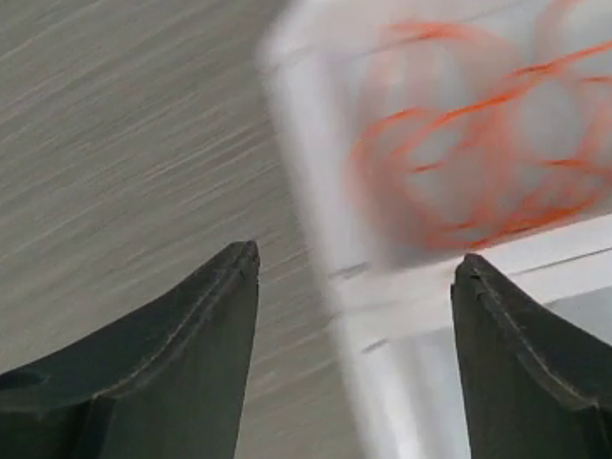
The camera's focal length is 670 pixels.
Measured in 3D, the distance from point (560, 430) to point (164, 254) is 27.9 cm.
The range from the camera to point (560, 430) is 6.9 cm.
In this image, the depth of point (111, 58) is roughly 34.0 cm.
